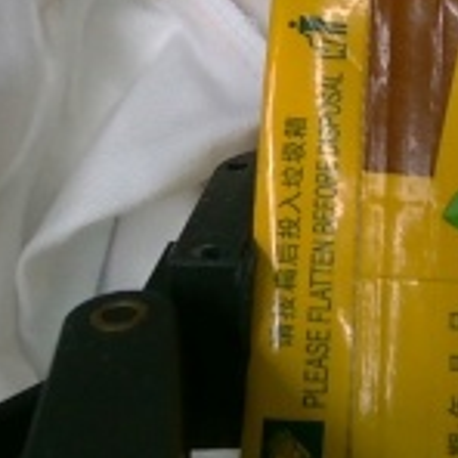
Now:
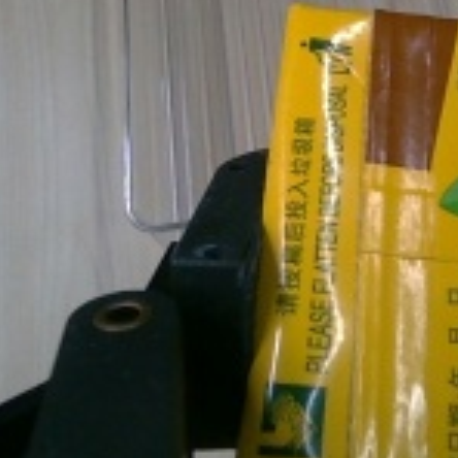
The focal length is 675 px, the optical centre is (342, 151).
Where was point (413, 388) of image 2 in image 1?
moved
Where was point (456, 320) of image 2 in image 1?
moved
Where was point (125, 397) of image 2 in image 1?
on the gripper
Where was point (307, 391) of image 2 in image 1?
moved
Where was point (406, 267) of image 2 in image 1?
moved
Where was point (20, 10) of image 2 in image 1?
out of view
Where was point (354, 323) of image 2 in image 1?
moved
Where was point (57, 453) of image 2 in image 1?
on the gripper
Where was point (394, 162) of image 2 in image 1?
moved
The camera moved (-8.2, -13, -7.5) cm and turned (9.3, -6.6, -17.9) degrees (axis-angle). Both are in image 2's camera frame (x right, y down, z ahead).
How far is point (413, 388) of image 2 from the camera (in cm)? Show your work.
Match in image 1: it moved, so can't triangulate
Estimated depth ≈ 7.3 cm
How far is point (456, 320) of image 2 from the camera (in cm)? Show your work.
Match in image 1: it moved, so can't triangulate
Estimated depth ≈ 7.5 cm
